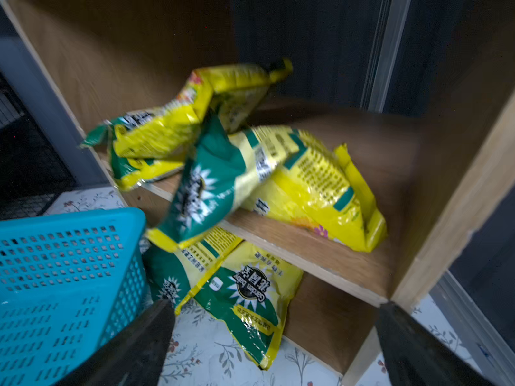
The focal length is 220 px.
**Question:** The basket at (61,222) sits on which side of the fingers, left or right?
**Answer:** left

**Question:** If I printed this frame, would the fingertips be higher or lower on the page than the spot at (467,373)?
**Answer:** higher

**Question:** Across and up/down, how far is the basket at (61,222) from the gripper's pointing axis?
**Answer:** 27.0 cm left / 6.5 cm down

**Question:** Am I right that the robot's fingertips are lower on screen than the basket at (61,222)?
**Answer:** yes

